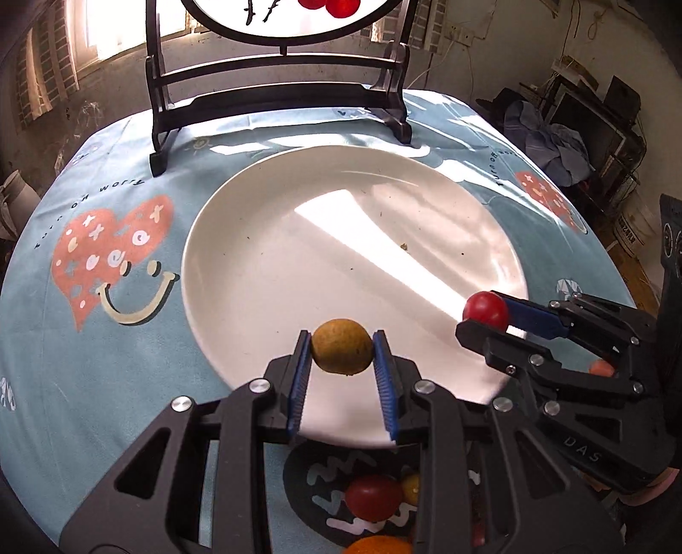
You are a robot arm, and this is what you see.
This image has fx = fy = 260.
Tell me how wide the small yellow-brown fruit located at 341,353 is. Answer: 1.1 inches
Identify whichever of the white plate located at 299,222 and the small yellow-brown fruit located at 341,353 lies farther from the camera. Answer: the white plate
